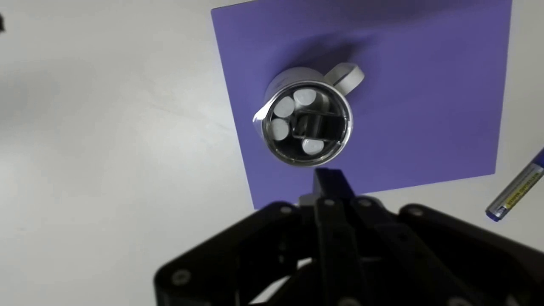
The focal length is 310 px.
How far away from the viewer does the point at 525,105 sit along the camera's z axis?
0.386 metres

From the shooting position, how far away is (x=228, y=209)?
44.5cm

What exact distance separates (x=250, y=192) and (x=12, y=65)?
32.3 centimetres

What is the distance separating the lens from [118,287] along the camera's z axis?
49.8cm

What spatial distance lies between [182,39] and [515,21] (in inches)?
14.78

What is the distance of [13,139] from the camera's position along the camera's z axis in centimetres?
40.2

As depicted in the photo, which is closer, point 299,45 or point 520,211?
point 299,45

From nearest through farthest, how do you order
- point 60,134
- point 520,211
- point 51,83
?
point 51,83 → point 60,134 → point 520,211

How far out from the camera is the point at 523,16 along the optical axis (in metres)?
0.347

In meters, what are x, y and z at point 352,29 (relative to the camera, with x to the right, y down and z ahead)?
(0.088, -0.141, 0.352)

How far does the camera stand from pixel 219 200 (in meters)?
0.439

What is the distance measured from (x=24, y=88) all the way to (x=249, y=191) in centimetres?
30.3

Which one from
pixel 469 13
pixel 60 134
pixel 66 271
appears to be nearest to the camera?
pixel 469 13

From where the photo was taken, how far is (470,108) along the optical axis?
15.18 inches

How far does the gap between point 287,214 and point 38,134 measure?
421 millimetres

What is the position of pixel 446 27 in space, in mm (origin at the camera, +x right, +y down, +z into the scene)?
(193, -143, 351)

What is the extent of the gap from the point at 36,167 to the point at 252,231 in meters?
0.440

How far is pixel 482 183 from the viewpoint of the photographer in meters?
0.428

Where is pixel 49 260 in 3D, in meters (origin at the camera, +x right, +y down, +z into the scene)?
(-0.343, 0.162, 0.476)

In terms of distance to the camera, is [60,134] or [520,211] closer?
[60,134]

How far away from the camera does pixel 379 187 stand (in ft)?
1.405

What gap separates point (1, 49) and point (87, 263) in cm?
31.2

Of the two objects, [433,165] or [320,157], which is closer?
[320,157]
